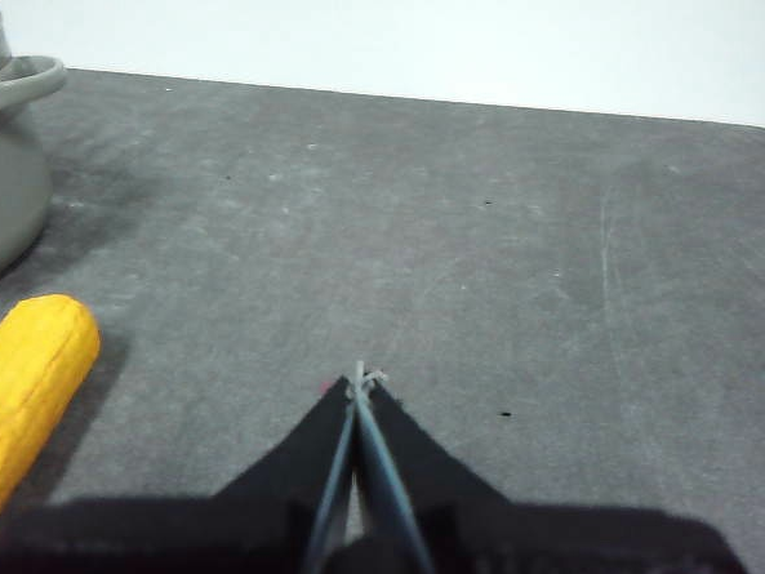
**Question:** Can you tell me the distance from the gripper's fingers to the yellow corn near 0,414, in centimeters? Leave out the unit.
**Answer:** 18.1

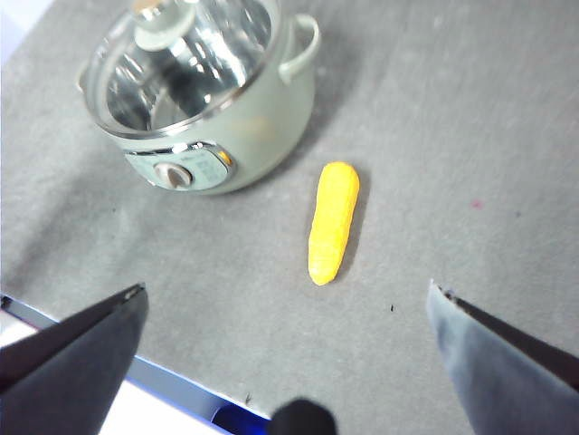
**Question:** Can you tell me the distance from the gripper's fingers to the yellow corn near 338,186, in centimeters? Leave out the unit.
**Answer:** 30.0

